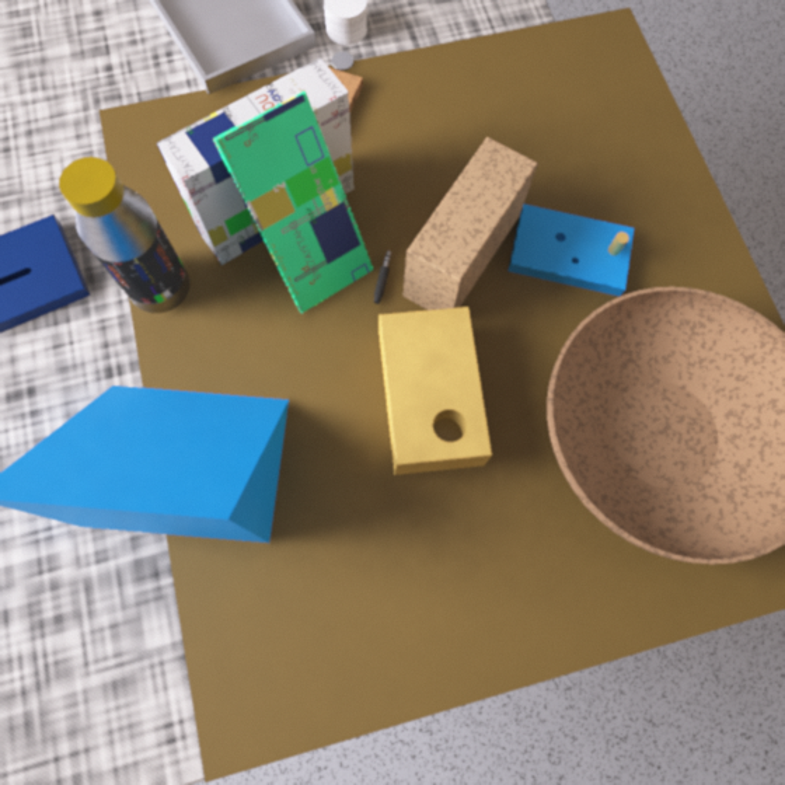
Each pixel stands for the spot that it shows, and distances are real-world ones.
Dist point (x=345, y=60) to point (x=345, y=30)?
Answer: 2.3cm
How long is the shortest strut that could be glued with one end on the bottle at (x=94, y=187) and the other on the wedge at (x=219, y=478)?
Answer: 5.5cm
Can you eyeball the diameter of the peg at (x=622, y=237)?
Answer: 0.9cm
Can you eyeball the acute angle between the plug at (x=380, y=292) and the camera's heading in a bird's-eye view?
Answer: 8°
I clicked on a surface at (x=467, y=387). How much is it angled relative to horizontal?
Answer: 0°
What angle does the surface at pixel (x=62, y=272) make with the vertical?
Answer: 90°
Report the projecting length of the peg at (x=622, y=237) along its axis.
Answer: 1.7cm
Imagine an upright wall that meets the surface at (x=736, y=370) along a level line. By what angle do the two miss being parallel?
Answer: 58°
